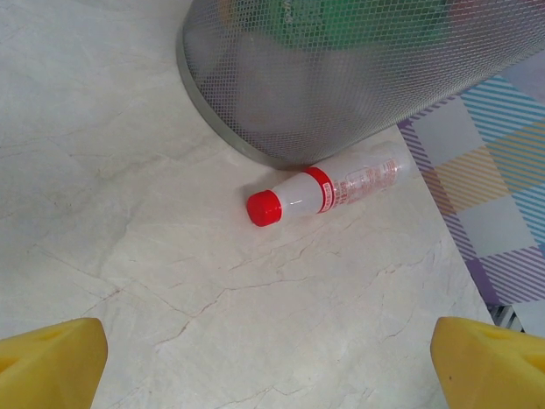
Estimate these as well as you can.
What's the as-the-crow-flies distance from the surface at <51, 149> to the surface at <230, 123>? (Unit: centimetres) Digits only. Answer: 14.3
Of the surface at <9, 294> and the bin at <358, 74>, which lies nearer to the camera? Answer: surface at <9, 294>
When you look at this picture and think about how far things are from the camera, which would you say is nearer, the surface at <302, 139> or the surface at <51, 149>? Answer: surface at <51, 149>
Give the 3D distance separating the bin at <358, 74> and the surface at <297, 27>. (Unit: centimetres) Digits only. Answer: 5.3
How far back from the lens is the surface at <394, 334>? (Unit: centimetres) Digits only. Answer: 37.9
What is the distance between the camera and the surface at <31, 145>? (Unit: centimetres) Digits only. Answer: 22.6
Order the surface at <297, 27> and the surface at <230, 123> by distance to the camera: which is closest? Answer: surface at <297, 27>
